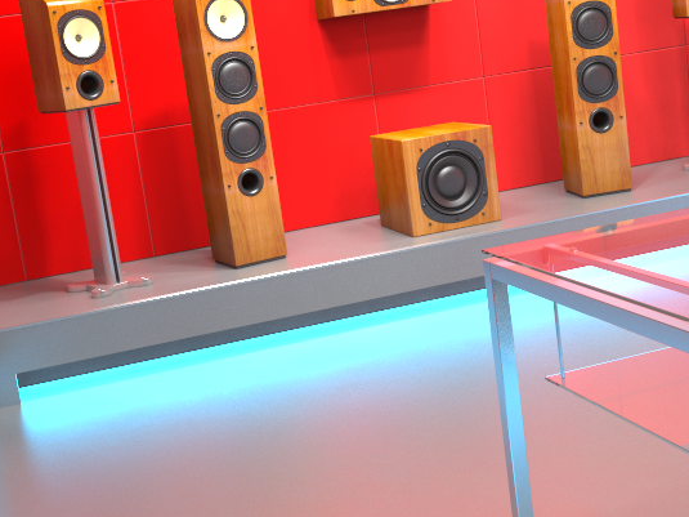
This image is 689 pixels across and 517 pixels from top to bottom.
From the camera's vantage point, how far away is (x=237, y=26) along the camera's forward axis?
13.0 ft

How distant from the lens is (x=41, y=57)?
3.83 meters

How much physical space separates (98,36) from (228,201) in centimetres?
72

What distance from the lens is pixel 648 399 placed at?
5.20 ft

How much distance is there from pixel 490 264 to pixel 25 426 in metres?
2.17

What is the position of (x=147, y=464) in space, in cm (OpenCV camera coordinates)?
(-51, 53, 297)

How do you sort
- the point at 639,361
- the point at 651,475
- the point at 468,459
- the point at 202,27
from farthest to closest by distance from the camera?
the point at 202,27, the point at 468,459, the point at 651,475, the point at 639,361

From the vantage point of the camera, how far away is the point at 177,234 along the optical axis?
454cm

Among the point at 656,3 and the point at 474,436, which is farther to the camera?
the point at 656,3

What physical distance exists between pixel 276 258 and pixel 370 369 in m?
0.76

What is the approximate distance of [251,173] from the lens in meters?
4.04

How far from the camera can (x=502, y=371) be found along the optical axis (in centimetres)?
170

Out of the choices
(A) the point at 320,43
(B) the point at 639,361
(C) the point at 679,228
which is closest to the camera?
(C) the point at 679,228

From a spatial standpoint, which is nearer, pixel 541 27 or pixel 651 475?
pixel 651 475

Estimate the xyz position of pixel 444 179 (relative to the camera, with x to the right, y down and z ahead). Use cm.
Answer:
(37, -29, 420)

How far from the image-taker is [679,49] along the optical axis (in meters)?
5.13

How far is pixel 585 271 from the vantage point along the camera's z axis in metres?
1.47

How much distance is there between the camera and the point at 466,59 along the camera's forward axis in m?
4.81

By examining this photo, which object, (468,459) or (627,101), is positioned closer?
(468,459)

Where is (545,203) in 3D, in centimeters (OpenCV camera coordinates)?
(80, -22, 453)

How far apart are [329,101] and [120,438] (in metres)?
1.94

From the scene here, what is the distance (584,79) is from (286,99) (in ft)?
3.86

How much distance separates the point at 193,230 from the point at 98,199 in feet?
2.27
